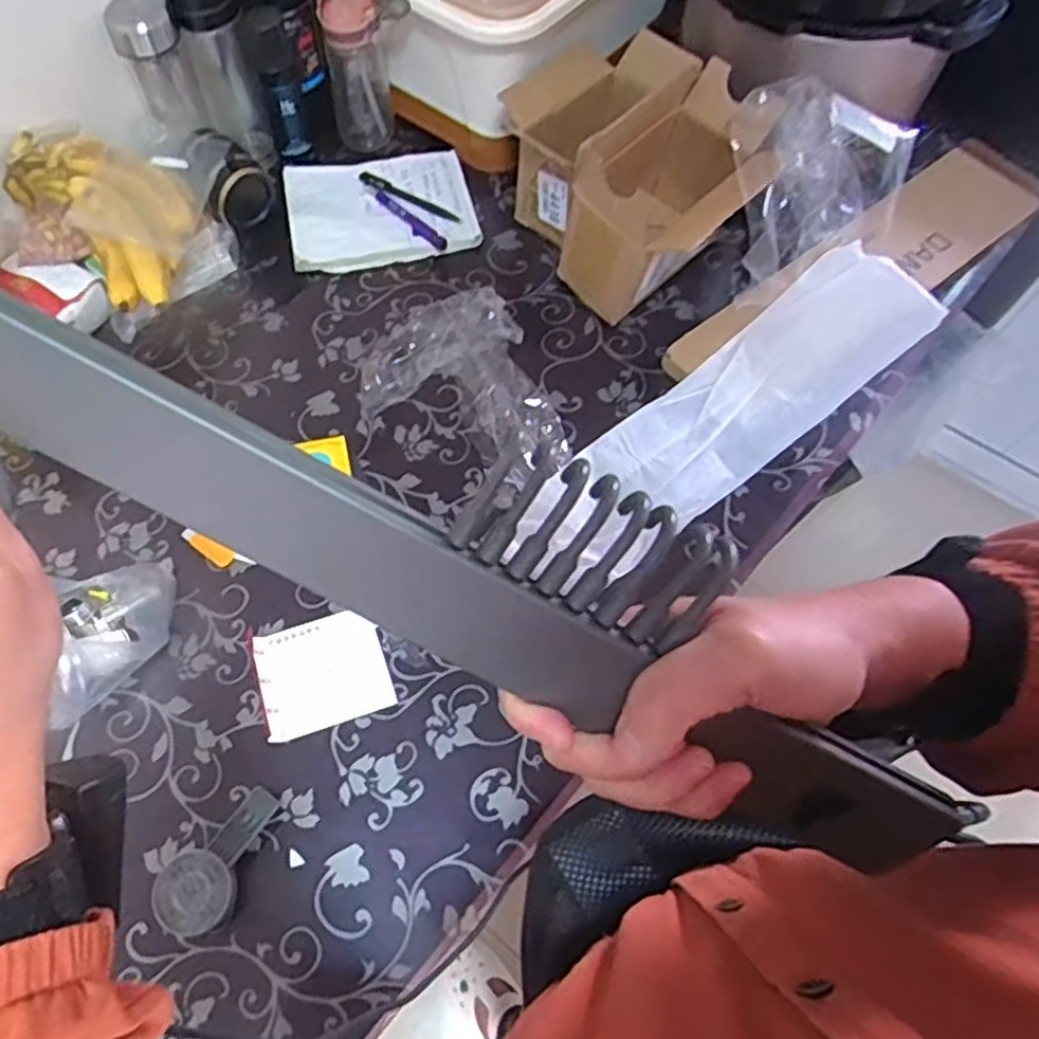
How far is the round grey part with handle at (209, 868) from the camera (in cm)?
59.3
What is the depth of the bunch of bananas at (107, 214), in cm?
76.8
